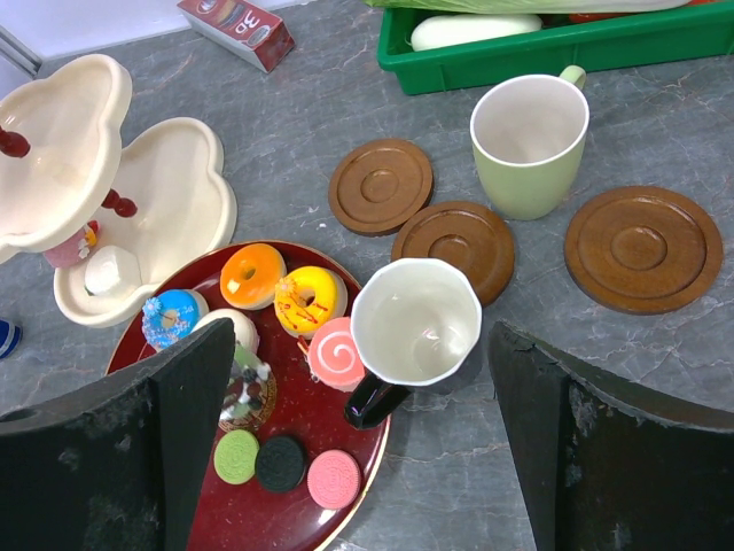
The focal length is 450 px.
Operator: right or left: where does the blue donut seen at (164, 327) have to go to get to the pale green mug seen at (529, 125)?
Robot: Right
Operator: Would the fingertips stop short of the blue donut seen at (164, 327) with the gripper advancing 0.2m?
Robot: No
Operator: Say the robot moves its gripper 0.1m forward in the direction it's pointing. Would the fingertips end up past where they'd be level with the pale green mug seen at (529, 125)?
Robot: No
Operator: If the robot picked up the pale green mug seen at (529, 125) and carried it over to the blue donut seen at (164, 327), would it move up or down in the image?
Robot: Down
